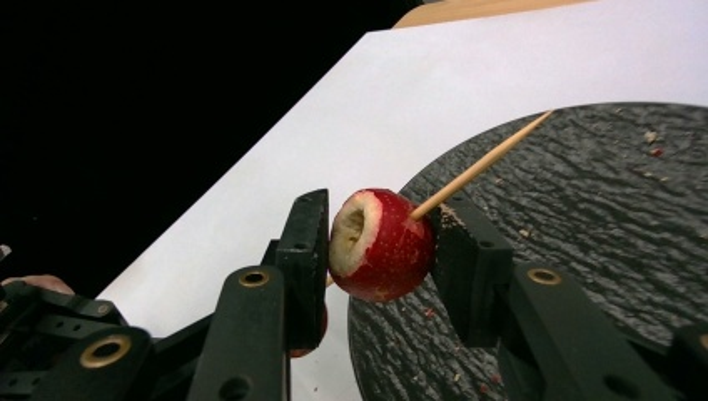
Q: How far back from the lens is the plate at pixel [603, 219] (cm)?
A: 17.0 centimeters.
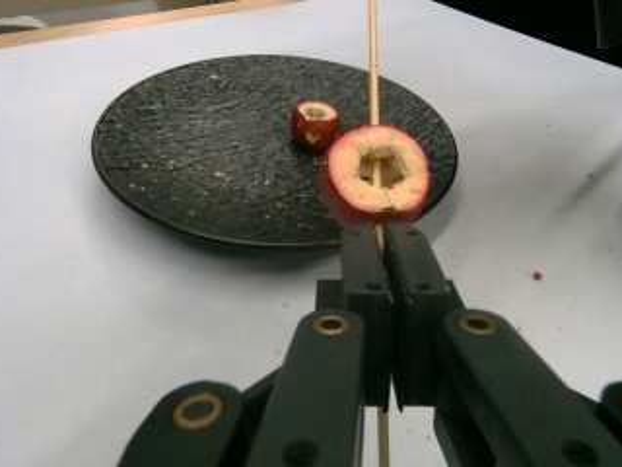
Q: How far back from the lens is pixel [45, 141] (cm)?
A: 26.8 centimeters.
